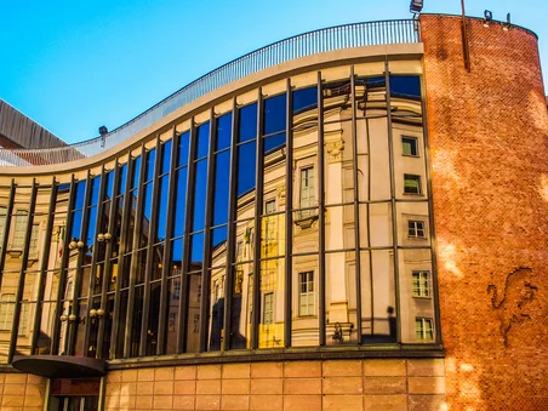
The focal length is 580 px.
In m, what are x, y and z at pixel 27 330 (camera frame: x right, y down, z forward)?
(-11.53, 5.84, 27.48)

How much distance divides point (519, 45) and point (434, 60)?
10.2 feet

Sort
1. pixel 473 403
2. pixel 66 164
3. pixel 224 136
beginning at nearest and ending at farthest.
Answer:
pixel 473 403
pixel 224 136
pixel 66 164

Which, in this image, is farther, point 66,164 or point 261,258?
point 66,164

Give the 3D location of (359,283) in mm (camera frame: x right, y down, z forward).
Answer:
(2577, 2339, 17508)

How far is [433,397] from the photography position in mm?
16009

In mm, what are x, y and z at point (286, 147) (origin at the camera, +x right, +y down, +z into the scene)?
(443, -2006, 20216)

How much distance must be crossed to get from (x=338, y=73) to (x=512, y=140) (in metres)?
6.13

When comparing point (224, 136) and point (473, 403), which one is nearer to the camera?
point (473, 403)

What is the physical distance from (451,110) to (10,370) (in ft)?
71.6

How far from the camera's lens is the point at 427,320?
17.0m

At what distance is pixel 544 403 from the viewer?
15965 mm

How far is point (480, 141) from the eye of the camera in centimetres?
1842

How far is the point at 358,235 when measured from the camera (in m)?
18.1

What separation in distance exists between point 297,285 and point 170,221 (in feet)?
22.9

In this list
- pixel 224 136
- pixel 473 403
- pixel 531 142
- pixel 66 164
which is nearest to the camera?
pixel 473 403

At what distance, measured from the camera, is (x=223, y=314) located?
1983 cm

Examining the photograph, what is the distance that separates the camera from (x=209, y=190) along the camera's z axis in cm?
2191

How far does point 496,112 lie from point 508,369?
807 centimetres

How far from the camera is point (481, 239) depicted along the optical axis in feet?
57.2

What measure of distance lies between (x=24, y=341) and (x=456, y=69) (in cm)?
2214

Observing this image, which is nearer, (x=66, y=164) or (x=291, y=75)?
(x=291, y=75)

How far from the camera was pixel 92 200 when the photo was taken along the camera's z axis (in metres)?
28.2
